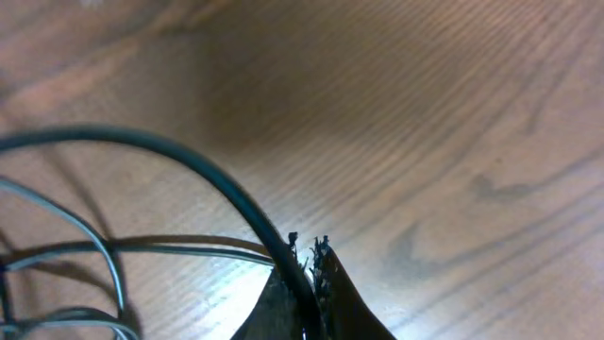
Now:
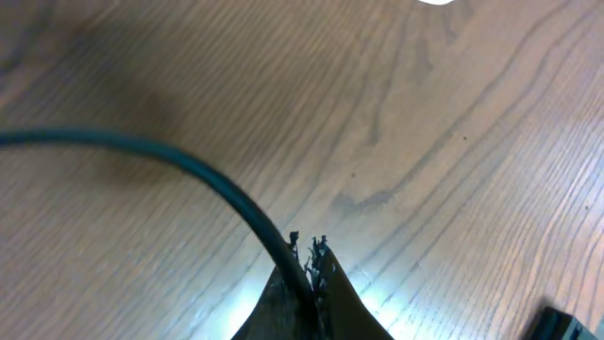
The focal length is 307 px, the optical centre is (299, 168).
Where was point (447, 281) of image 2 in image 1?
[564, 298]
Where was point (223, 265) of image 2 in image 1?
[355, 211]
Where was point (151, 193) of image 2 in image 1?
[311, 123]
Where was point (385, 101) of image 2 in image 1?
[553, 94]
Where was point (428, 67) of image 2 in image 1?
out of view
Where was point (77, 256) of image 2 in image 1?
[236, 163]
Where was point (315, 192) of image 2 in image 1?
[458, 166]
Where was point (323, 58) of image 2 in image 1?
[502, 34]
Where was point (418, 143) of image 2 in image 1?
[575, 146]
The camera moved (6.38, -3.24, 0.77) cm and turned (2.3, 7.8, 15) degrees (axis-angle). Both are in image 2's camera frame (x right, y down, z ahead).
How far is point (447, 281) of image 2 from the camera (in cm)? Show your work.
Same point in image 1: (564, 298)
Lens distortion: small
With the camera's turn undone = (564, 298) rotated by (-2.3, -7.8, -15) degrees = (524, 236)
Parallax in x = 524 − 447 = 77 px
Pixels from centre = 524 − 299 = 225 px
Depth = (focal length × move right − pixels from centre × move ahead) / parallax = (307 × 6.38 − 225 × 0.77) / 77 = (1958.66 − 173.25) / 77 = 1785.41 / 77 = 23.2 cm
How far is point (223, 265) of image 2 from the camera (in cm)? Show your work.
Same point in image 1: (355, 211)
Lens distortion: small
With the camera's turn undone = (355, 211) rotated by (-2.3, -7.8, -15) degrees = (324, 212)
Parallax in x = 324 − 223 = 101 px
Pixels from centre = 324 − 299 = 25 px
Depth = (focal length × move right − pixels from centre × move ahead) / parallax = (307 × 6.38 − 25 × 0.77) / 101 = (1958.66 − 19.25) / 101 = 1939.41 / 101 = 19.2 cm
